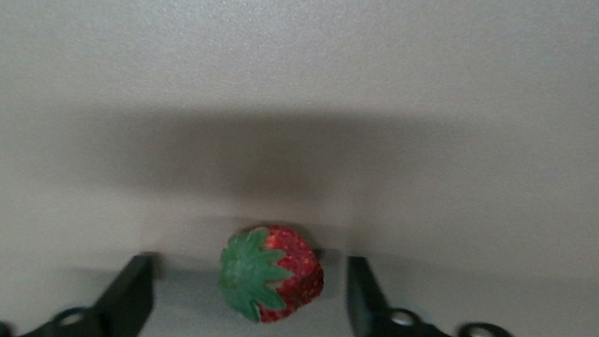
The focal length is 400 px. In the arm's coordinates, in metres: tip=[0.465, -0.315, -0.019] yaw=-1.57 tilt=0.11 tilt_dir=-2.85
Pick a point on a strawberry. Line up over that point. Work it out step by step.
Strawberry: pixel (271, 274)
Spot straight below the gripper: (249, 271)
Error right in the image: about 0.009 m
Error up in the image: about 0.018 m
Image right, in the arm's axes = (cos(yaw), sin(yaw)) = (cos(-1.57), sin(-1.57)) = (0.001, -1.000)
Image up, in the arm's axes = (-sin(yaw), cos(yaw)) = (1.000, 0.001)
Move = error right * image right + error up * image up = 0.009 * (0.001, -1.000) + 0.018 * (1.000, 0.001) = (0.018, -0.009) m
Goal = tip + move = (0.465, -0.315) + (0.018, -0.009) = (0.483, -0.324) m
Distance to move = sqrt(0.018^2 + (-0.009)^2) = 0.02012 m
Already lined up (within 0.02 m)? 0.02012 >= 0.02, so no
